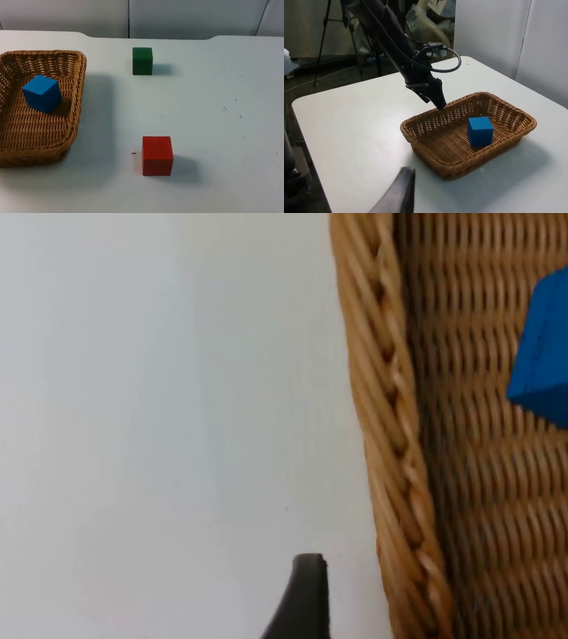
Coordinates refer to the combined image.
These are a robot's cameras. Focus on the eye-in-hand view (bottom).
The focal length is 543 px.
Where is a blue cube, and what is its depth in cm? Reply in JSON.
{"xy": [544, 364], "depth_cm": 20.2}
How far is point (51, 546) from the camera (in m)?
0.182
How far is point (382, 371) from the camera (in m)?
0.150
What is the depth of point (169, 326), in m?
0.198
